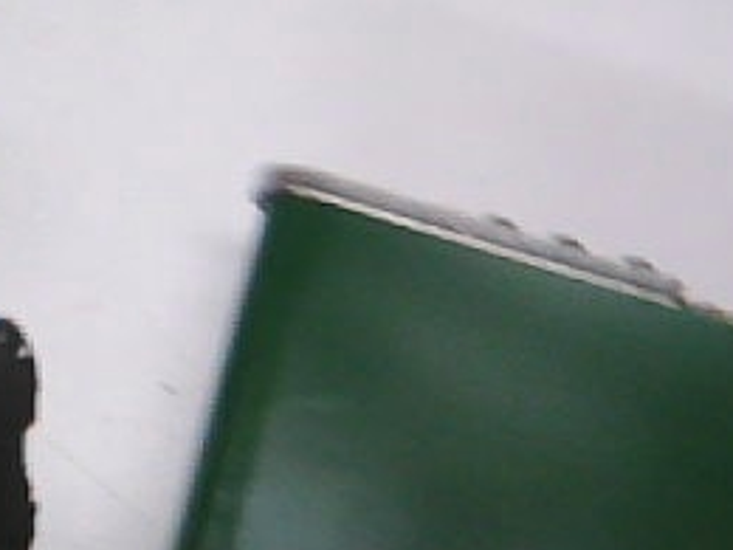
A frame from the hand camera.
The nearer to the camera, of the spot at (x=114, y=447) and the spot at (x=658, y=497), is the spot at (x=658, y=497).
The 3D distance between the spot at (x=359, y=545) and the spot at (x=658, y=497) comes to 5.4 centimetres.
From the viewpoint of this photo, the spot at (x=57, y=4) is 32.8 centimetres away.
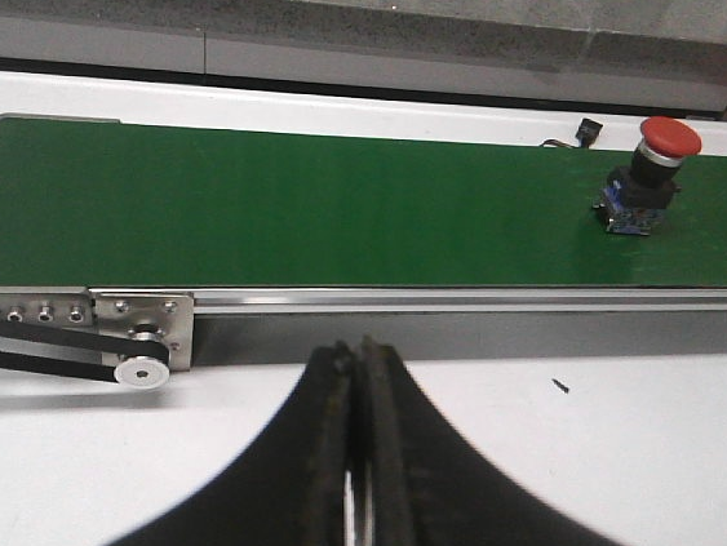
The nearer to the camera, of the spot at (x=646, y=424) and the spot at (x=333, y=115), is the spot at (x=646, y=424).
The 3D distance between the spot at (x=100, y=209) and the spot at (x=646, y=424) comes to 36.4 centimetres.
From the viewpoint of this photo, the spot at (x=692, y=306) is 42.3 centimetres away.
